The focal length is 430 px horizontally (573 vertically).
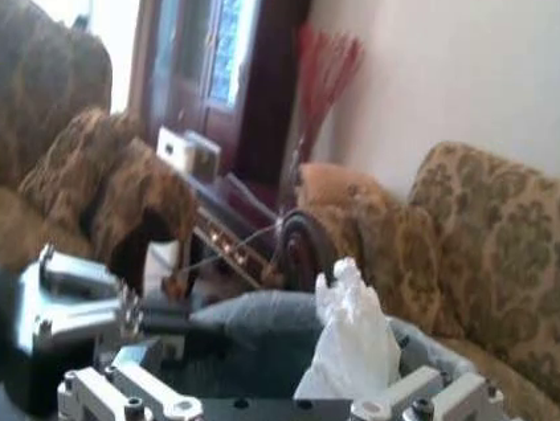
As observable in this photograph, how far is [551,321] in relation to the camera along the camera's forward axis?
4.980 feet

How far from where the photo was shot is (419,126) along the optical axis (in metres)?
2.309

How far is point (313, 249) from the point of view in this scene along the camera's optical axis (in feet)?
5.094

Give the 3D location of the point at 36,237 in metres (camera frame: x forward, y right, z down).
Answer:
(1.314, -0.783, 0.065)

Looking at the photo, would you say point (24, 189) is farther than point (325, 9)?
No

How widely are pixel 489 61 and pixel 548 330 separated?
97.9 cm

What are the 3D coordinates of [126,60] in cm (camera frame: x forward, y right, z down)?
(383.0, -141.1, -103.5)

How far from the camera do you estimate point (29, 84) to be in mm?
1658

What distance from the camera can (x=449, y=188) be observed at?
183.4 cm

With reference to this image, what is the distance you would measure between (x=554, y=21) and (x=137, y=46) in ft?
10.298

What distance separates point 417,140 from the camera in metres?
2.312

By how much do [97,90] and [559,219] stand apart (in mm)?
1845

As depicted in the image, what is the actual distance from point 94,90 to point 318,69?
130.1 centimetres

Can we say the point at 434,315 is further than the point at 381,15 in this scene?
No

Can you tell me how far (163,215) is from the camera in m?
1.466

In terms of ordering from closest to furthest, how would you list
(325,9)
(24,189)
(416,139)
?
(24,189)
(416,139)
(325,9)

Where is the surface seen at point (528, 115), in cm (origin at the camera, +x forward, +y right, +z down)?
(193.2, 105.7, -30.4)

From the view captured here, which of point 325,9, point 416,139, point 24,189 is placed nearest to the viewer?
point 24,189

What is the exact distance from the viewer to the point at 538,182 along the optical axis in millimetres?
1637

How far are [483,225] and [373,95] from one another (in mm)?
995

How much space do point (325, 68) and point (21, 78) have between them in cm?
164.0

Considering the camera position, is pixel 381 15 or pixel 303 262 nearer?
pixel 303 262

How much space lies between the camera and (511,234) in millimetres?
1643
